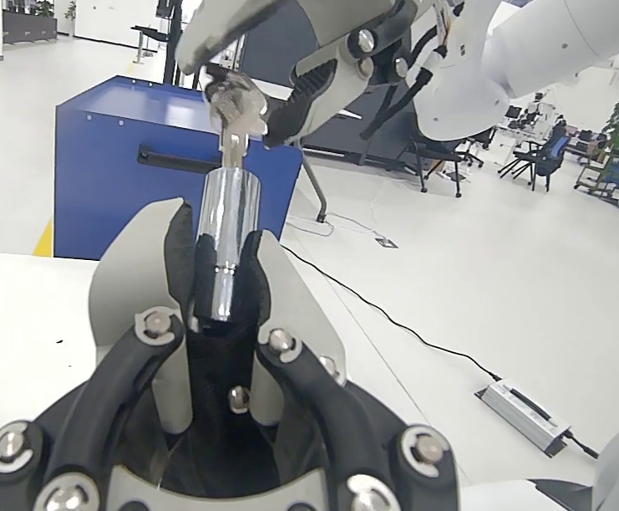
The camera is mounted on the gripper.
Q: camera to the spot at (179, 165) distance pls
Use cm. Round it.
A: 61
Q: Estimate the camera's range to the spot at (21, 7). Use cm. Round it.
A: 527
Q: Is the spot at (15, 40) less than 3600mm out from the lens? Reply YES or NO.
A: NO.
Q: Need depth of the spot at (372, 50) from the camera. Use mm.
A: 165
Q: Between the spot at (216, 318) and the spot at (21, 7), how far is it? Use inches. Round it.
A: 311
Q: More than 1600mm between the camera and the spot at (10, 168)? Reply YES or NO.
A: YES.
